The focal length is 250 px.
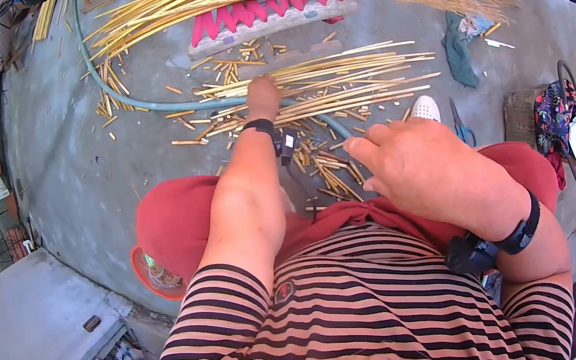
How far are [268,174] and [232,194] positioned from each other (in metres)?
0.072

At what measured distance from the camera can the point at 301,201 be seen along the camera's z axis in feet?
2.314

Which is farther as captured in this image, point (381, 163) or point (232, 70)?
point (232, 70)

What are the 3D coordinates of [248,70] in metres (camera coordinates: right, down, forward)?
(-0.107, -0.293, 0.606)

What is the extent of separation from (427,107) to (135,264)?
3.670 ft

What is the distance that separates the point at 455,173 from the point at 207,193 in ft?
0.980

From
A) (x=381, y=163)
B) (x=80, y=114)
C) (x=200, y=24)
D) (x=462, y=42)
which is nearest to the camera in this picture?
(x=381, y=163)

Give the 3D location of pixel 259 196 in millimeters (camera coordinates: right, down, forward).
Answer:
(-37, 22, 315)

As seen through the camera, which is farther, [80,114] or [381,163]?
[80,114]

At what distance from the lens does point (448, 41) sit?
1.649 ft

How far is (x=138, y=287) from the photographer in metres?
0.986

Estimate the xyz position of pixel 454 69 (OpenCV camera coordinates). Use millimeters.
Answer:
(481, -310, 528)

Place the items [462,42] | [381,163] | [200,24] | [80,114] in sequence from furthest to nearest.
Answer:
[80,114], [462,42], [200,24], [381,163]

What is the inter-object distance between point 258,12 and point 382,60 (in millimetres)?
394

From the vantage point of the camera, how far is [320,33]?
55.1 centimetres

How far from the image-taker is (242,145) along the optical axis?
37.6 centimetres

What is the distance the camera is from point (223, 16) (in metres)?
0.326

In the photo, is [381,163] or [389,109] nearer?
[381,163]

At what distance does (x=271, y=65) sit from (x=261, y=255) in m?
0.497

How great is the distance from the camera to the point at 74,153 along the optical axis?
0.790 metres

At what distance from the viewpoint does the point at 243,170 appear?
330 millimetres

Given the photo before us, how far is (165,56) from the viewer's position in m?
0.627

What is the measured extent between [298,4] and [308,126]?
0.368 m
